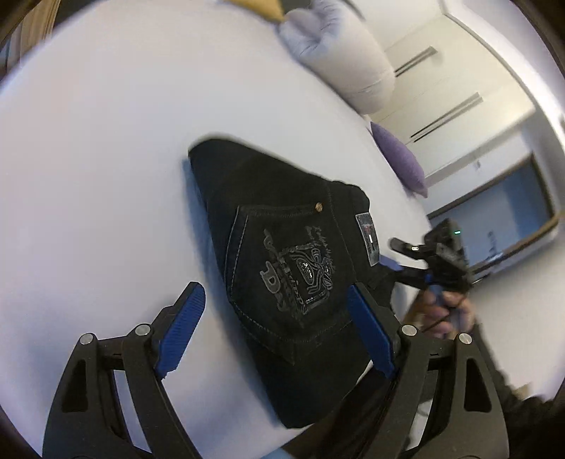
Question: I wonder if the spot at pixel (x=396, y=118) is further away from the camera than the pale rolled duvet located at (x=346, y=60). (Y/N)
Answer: Y

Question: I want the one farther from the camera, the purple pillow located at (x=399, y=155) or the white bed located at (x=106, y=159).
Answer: the purple pillow

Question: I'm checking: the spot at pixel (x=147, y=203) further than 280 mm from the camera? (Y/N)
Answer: N

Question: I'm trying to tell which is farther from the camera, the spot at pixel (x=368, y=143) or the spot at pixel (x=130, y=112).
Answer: the spot at pixel (x=368, y=143)

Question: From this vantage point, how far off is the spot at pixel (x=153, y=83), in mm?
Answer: ~218 mm

